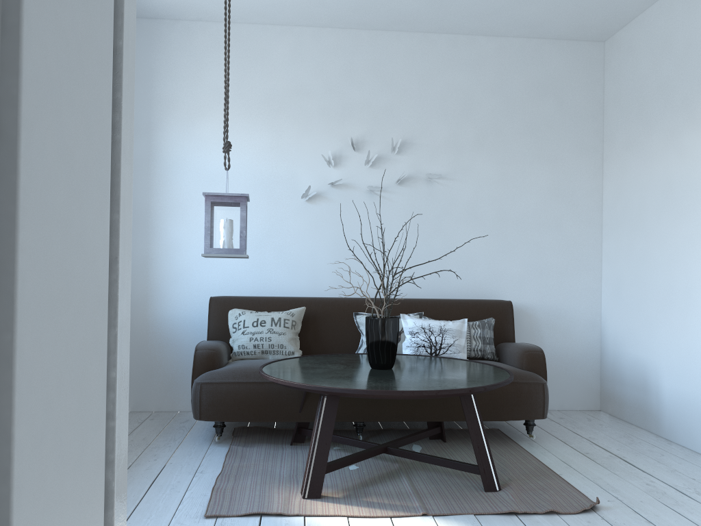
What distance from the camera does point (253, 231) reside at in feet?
14.4

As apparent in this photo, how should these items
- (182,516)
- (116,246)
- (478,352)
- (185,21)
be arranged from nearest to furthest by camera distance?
(116,246) → (182,516) → (478,352) → (185,21)

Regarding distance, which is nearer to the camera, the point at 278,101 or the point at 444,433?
the point at 444,433

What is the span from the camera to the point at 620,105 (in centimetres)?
440

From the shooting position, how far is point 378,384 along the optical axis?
2695mm

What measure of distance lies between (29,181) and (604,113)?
4852 mm

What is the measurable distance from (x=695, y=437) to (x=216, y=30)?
162 inches

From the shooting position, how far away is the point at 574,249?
181 inches

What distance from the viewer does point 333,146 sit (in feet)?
14.6

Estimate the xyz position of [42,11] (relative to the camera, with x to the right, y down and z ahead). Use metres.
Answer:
(-0.24, -0.20, 0.47)

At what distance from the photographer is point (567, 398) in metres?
4.59

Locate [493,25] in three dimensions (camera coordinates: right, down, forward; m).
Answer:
(1.04, -1.79, 4.38)

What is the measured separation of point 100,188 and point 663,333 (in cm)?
395

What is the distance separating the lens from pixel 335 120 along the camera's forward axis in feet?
14.6

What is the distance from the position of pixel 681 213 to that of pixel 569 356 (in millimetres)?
1397

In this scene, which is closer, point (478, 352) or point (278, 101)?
point (478, 352)

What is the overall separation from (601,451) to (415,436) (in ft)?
3.59

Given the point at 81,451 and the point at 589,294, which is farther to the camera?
the point at 589,294

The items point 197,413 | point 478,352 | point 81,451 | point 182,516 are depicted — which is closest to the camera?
point 81,451

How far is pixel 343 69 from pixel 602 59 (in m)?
1.99

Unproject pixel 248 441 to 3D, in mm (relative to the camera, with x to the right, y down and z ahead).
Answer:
(-595, 972, 3528)

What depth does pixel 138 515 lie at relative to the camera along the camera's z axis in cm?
245

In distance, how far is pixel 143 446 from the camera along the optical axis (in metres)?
3.43
